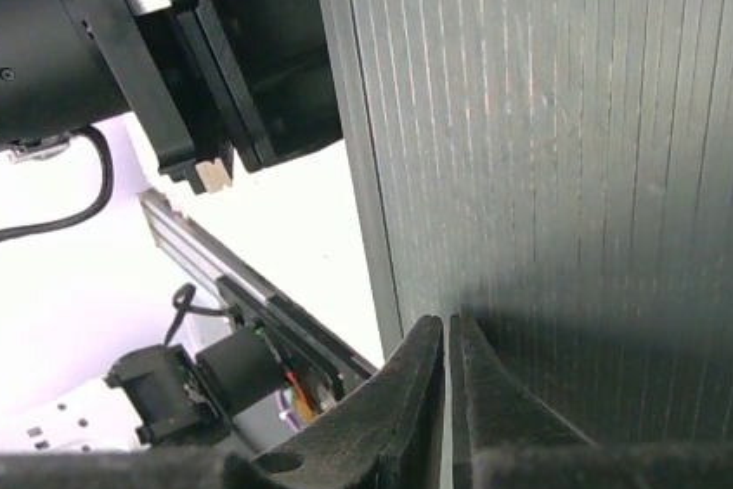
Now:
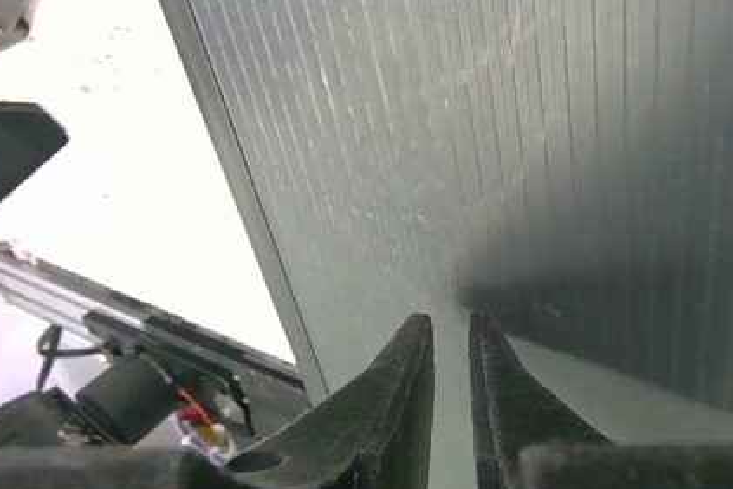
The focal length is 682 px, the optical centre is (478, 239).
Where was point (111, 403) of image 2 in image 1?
[225, 370]
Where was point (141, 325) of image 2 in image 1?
[265, 301]
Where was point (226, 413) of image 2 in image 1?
[324, 406]
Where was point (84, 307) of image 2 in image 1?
[218, 270]
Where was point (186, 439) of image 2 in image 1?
[283, 414]
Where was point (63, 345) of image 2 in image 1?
[195, 301]
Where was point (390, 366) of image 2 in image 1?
on the gripper
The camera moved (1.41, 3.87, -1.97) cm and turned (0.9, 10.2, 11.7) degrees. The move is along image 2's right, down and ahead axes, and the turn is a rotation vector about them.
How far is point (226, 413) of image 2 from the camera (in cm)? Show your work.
Same point in image 1: (324, 406)
Lens distortion: small
Corrected for the turn = (324, 406) rotated by (-0.9, -10.2, -11.7) degrees = (231, 469)
Disparity in y = 469 - 413 = 56 px
Pixels from centre = 469 - 239 = 230 px
Depth = (focal length × move down - pixels from centre × move ahead) / disparity = (682 × 3.87 - 230 × (-1.97)) / 56 = (2639.34 - (-453.1)) / 56 = 3092.44 / 56 = 55.2 cm
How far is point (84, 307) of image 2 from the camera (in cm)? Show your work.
Same point in image 1: (218, 270)
Lens distortion: small
Corrected for the turn = (218, 270) rotated by (-0.9, -10.2, -11.7) degrees = (82, 354)
Disparity in y = 354 - 307 = 47 px
Pixels from centre = 354 - 239 = 115 px
Depth = (focal length × move down - pixels from centre × move ahead) / disparity = (682 × 3.87 - 115 × (-1.97)) / 47 = (2639.34 - (-226.55)) / 47 = 2865.89 / 47 = 61.0 cm
